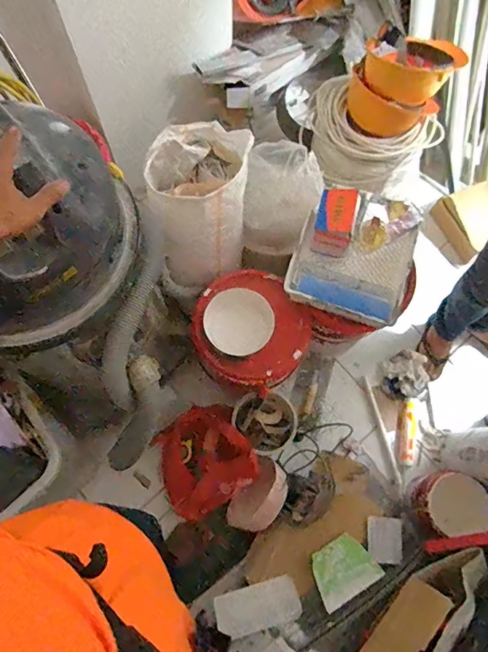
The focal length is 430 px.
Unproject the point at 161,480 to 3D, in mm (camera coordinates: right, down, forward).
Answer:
(-247, 460, 1286)

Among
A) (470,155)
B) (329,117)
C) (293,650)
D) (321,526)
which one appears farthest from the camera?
(470,155)

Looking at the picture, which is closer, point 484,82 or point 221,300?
point 221,300

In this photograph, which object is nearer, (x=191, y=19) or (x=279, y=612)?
(x=279, y=612)

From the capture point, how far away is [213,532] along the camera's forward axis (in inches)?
47.71

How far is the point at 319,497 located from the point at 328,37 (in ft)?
4.666

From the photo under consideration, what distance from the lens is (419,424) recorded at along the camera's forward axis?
1345 mm

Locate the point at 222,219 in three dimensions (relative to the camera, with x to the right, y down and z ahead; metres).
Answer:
(-0.052, -0.256, 1.033)

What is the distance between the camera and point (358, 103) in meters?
1.207

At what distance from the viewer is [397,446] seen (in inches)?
51.35

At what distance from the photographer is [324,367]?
1.424 metres

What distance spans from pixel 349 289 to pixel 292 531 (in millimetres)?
652

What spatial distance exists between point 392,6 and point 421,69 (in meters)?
0.469

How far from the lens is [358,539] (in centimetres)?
109.4

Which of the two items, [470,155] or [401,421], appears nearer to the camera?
[401,421]

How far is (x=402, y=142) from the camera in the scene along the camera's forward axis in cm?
120.2

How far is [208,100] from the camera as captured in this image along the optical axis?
4.466ft

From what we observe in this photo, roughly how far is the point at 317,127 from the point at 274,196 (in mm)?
328

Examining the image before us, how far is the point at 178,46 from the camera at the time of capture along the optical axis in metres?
1.339

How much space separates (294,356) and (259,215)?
404mm

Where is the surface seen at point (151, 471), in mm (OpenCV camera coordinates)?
(-276, 436, 1290)

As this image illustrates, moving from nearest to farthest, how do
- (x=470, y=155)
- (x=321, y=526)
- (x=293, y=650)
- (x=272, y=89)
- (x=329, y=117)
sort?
1. (x=293, y=650)
2. (x=321, y=526)
3. (x=329, y=117)
4. (x=272, y=89)
5. (x=470, y=155)

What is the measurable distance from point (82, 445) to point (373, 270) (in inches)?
32.73
